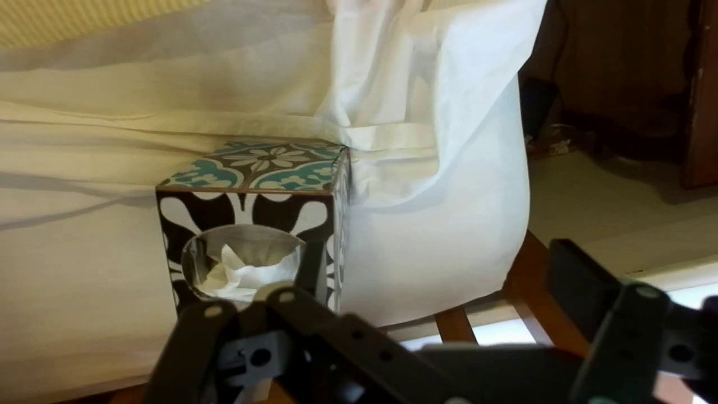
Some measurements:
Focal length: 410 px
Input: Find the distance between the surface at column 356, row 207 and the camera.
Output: 38.7 centimetres
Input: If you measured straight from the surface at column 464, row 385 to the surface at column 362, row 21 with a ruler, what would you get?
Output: 30.7 centimetres
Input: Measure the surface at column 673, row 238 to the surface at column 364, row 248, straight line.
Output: 59.6 centimetres
